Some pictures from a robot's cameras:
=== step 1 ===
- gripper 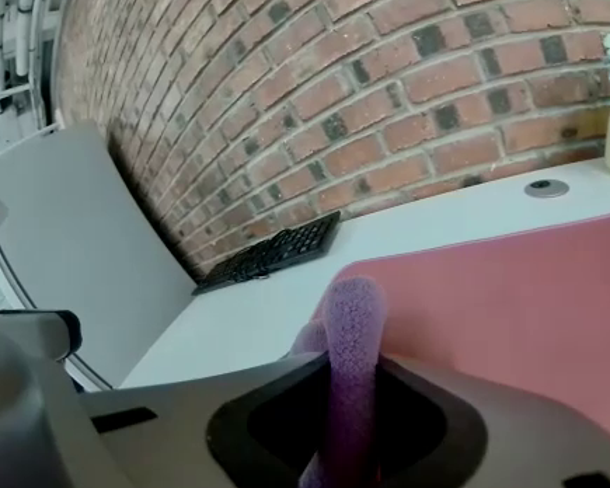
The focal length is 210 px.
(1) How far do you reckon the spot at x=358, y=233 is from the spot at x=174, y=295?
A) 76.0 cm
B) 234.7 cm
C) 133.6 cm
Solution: A
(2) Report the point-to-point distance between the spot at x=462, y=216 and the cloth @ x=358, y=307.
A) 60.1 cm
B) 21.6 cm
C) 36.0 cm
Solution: B
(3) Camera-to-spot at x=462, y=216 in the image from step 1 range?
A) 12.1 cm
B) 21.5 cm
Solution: B
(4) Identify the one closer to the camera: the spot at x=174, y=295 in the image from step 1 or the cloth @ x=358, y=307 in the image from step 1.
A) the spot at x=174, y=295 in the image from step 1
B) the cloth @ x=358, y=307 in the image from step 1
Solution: B
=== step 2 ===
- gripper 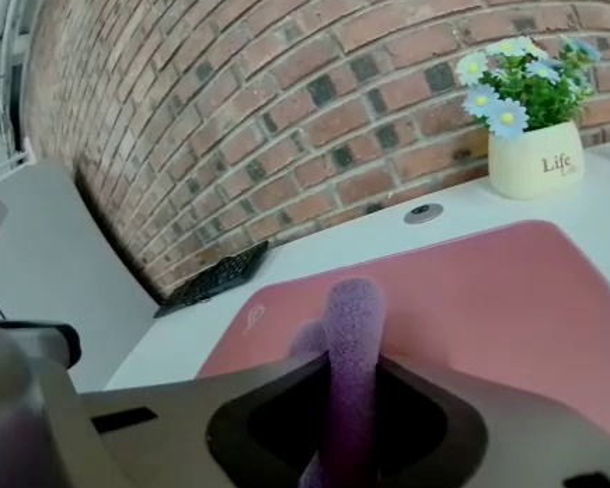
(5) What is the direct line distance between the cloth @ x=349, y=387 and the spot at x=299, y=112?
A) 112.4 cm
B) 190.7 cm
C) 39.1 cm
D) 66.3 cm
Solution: C
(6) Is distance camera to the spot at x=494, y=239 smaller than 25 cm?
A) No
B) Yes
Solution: B
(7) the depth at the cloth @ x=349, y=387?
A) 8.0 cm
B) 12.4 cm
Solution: A
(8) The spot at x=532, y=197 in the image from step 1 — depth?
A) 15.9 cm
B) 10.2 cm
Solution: A
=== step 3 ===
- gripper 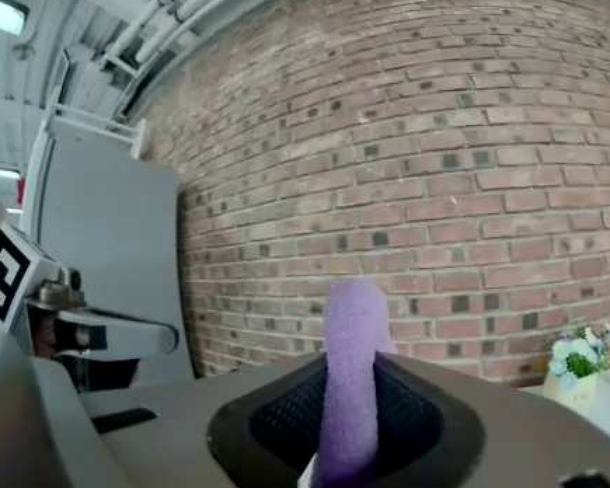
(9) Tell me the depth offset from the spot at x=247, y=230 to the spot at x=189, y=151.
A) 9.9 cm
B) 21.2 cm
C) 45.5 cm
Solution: B
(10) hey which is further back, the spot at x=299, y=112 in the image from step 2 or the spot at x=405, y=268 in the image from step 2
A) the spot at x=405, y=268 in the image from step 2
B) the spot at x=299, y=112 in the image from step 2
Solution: B
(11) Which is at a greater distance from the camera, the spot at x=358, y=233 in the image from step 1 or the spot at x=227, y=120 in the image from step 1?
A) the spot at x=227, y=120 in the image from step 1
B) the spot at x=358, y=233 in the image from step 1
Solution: A
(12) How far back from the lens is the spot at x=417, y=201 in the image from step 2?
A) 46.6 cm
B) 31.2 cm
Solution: B
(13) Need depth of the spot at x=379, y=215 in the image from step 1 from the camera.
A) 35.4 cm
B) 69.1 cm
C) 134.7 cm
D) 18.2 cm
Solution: A
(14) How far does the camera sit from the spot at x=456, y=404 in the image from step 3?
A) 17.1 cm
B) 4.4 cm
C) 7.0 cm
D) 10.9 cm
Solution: B
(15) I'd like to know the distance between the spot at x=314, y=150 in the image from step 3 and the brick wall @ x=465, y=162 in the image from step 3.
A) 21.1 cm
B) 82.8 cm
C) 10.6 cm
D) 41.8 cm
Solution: D
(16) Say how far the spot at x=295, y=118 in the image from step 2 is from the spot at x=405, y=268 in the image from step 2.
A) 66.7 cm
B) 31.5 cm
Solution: B
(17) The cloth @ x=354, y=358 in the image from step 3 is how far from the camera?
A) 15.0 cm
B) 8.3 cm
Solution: B
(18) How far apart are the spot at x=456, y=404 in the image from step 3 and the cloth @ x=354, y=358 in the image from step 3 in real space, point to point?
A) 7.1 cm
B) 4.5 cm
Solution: B
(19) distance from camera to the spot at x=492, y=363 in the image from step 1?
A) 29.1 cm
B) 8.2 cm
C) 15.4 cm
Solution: B
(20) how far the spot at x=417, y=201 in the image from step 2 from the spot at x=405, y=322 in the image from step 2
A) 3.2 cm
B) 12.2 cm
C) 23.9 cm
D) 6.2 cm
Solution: C
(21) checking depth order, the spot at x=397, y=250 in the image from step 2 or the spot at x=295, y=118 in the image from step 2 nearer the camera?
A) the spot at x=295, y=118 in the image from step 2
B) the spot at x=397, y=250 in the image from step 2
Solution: B
